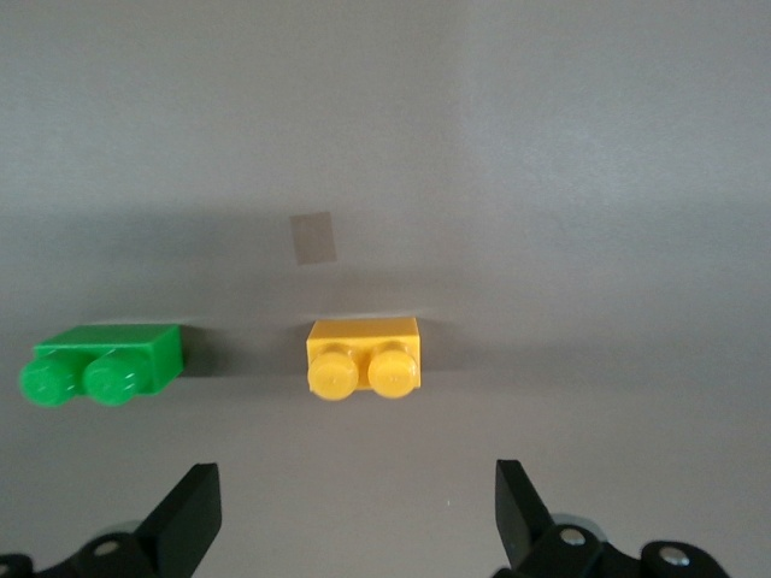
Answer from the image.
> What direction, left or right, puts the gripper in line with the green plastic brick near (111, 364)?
I'd say left.
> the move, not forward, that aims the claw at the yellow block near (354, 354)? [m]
Correction is 0.009 m left and 0.020 m up.
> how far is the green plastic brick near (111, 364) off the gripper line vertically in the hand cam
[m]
0.019 m up in the tool frame.
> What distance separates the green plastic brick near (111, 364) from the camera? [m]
0.240 m or so.
